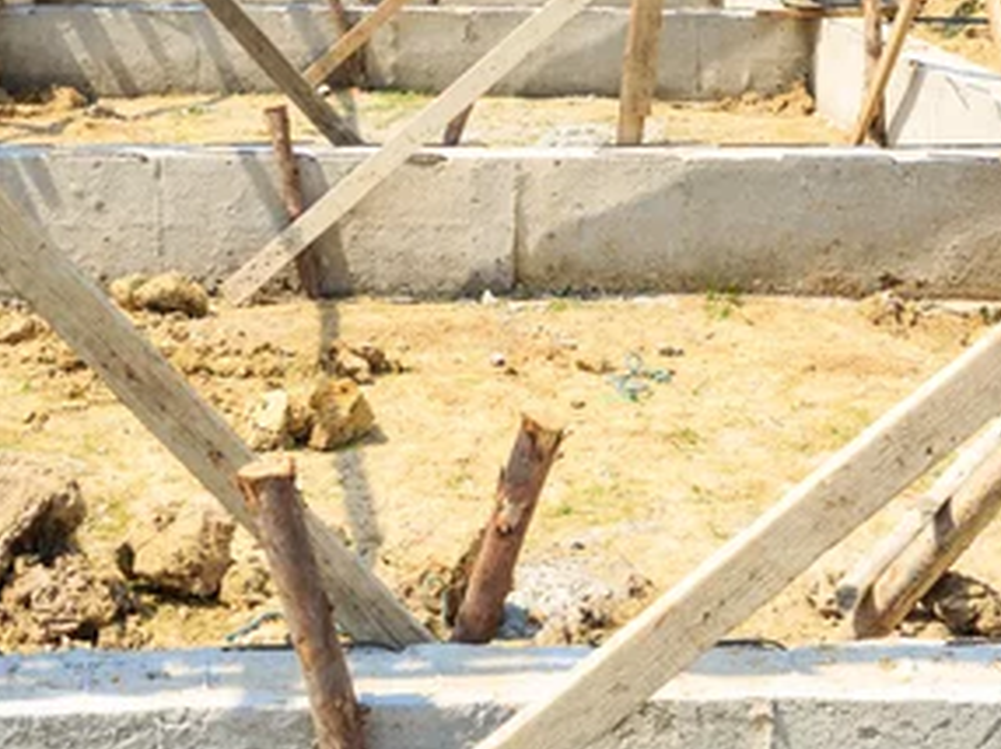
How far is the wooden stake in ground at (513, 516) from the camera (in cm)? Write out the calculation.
Edges: (539, 422), (467, 643)
Real size ≈ 37.7 cm
Size in the image = sqrt((539 - 467)^2 + (643 - 422)^2) = 232 px
Focal length ≈ 2160 px
Depth = focal length * real size / size in the image = 2160 * 37.7 / 232 = 351.0 cm
